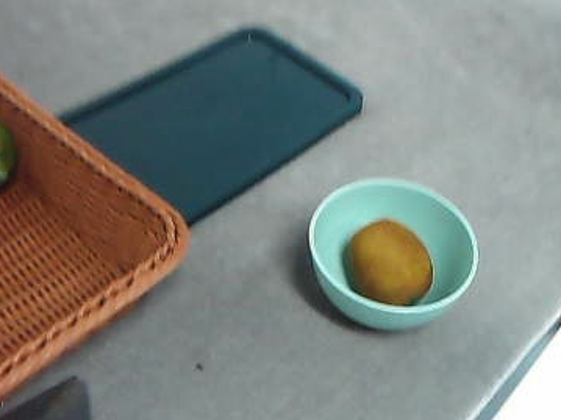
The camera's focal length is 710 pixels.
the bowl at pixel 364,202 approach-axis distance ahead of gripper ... 40.7 centimeters
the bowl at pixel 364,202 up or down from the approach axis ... down
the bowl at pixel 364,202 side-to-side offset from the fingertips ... 0.7 centimeters right
